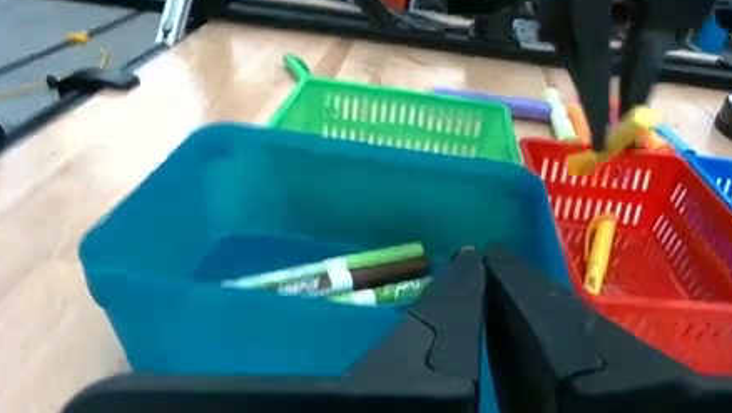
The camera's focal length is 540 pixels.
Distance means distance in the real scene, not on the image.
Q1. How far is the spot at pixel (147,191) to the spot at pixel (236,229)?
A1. 7.8cm

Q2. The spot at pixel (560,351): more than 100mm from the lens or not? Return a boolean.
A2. false

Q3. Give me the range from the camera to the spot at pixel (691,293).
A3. 30.1cm

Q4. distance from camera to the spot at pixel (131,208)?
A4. 23.7cm

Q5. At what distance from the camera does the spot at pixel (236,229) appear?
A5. 32.0cm

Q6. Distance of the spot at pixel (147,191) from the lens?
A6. 24.7cm

